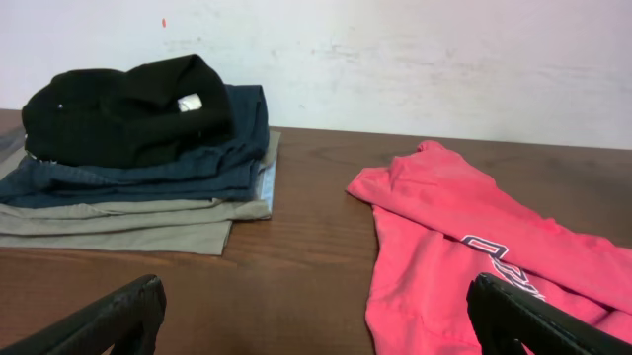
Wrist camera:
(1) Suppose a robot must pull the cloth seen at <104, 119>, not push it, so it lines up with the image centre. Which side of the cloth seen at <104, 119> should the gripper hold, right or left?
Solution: Right.
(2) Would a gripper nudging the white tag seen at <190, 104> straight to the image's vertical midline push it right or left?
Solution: Right.
